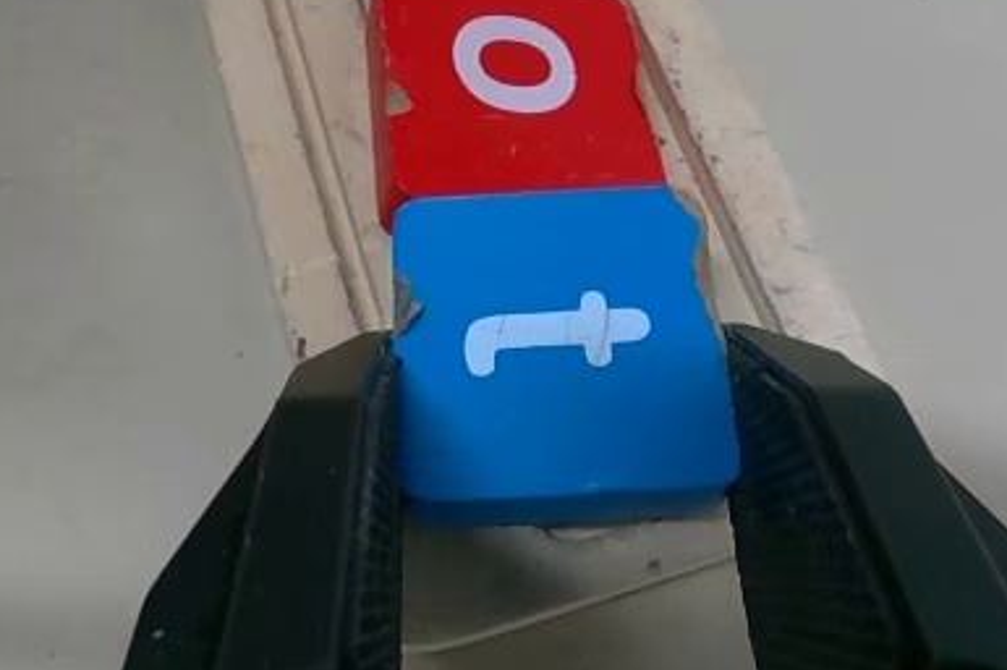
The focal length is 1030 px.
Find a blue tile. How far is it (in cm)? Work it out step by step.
Pixel: (563, 388)
Edge pixels: (556, 192), (573, 521)
Apparent span = √((573 − 556)² + (521 − 192)²) = 329 px
Real span ≈ 3.1 cm
Distance = focal length × real span / apparent span = 1030 × 3.1 / 329 = 9.7 cm
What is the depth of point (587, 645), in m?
0.100
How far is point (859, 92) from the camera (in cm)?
13.3
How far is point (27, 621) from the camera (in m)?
0.098
